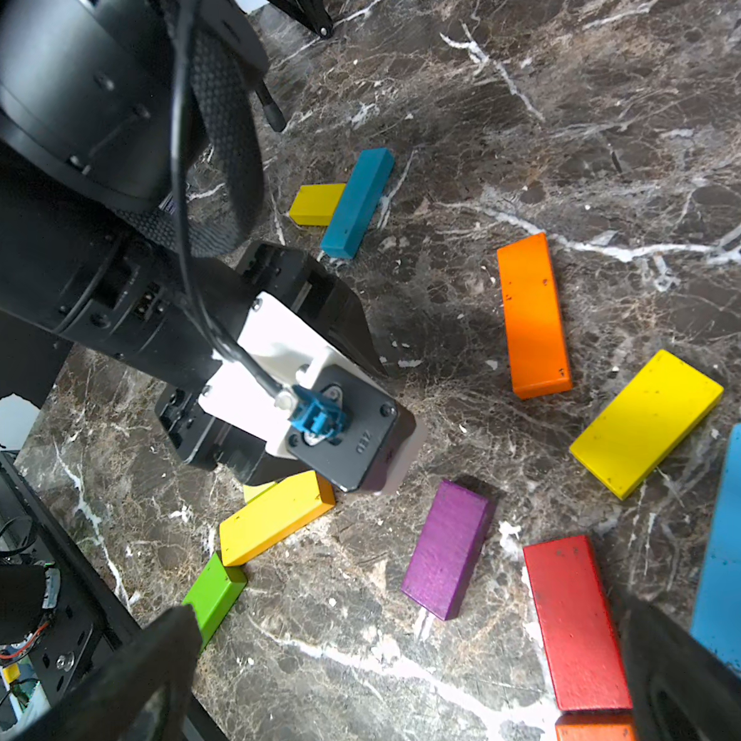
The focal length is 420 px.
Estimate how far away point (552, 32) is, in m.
0.31
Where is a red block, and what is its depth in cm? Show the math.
Location: (564, 574)
Opposite edges: (542, 635), (611, 620)
Span in pixels = sqrt((611 - 542)**2 + (635 - 620)**2) = 71 px
True span ~ 2.9 cm
Depth = focal length * true span / span in pixels = 420 * 2.9 / 71 = 17.2 cm
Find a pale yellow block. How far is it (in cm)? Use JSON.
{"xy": [668, 397], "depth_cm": 18.6}
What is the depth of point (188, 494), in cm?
35.6
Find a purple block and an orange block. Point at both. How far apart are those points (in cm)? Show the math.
Purple block: at (447, 546), depth ~ 21.5 cm
Orange block: at (539, 366), depth ~ 22.1 cm
Gap across the image ~ 9.9 cm
Depth gap = 22.1 - 21.5 = 0.6 cm
Distance = sqrt(gap across the image**2 + depth gap**2) = sqrt(9.9**2 + 0.6**2) = 9.9 cm
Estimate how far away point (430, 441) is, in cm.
25.6
